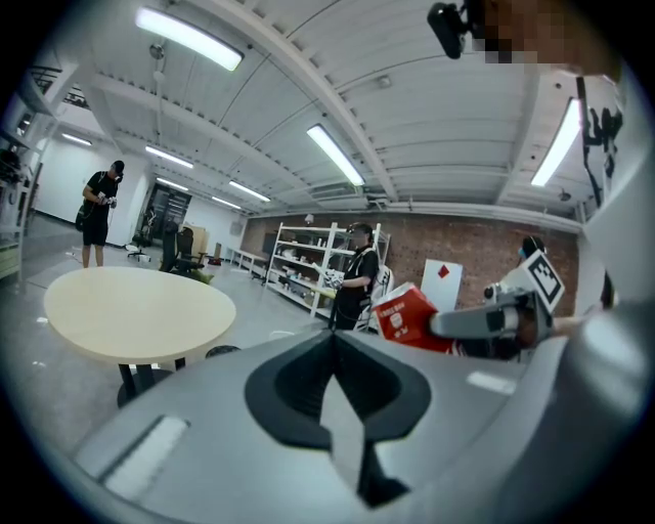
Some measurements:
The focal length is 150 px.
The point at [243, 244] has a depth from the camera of 207.7 in.
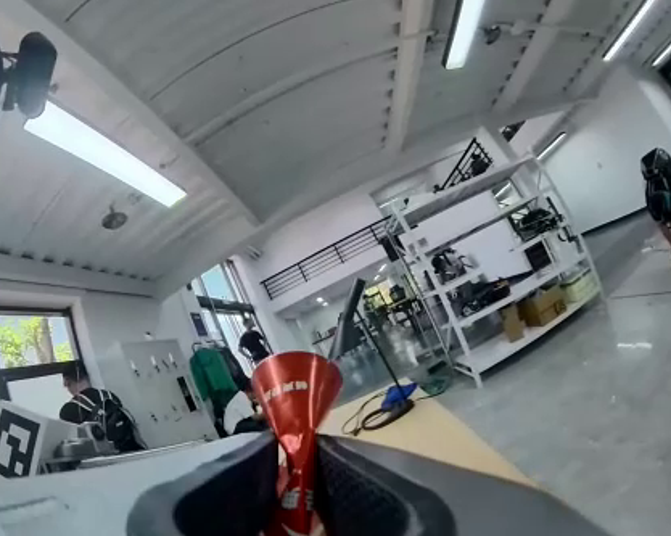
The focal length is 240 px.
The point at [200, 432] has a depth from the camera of 76.3 in.
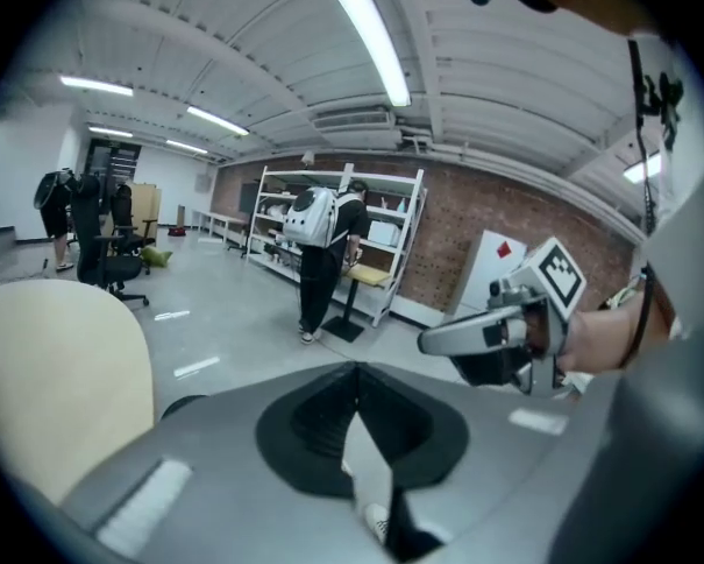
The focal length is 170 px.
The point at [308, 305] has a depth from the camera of 55.2 in.
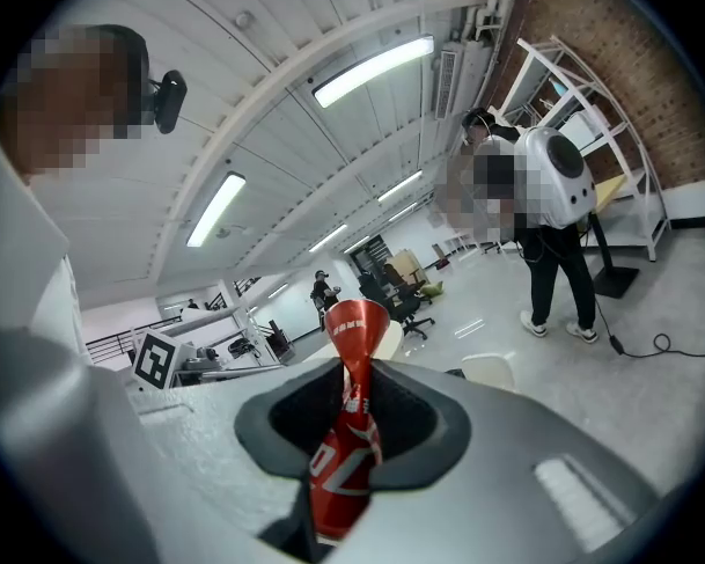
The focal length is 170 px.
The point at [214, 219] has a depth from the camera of 60.2 in.
